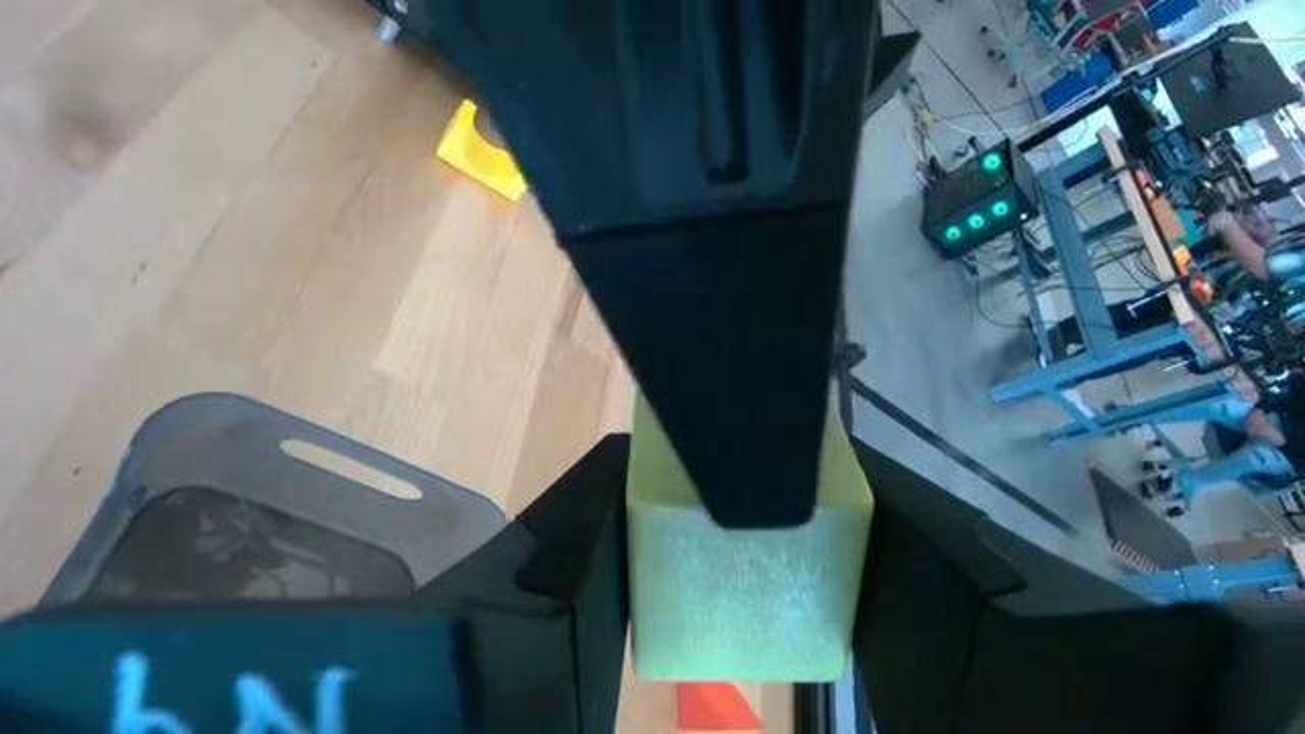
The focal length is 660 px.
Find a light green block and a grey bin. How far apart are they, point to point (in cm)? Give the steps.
Light green block: at (745, 592), depth ≈ 8.7 cm
Grey bin: at (229, 520), depth ≈ 28.1 cm
Offset in the image plane ≈ 19.8 cm
Depth offset = 28.1 - 8.7 = 19.4 cm
Total distance = √(offset in the image plane² + depth offset²) = √(19.8² + 19.4²) = 27.7 cm
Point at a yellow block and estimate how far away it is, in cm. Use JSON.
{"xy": [463, 151], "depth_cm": 43.6}
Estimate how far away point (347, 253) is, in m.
0.363
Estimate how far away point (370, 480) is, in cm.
26.7
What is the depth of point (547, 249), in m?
0.463
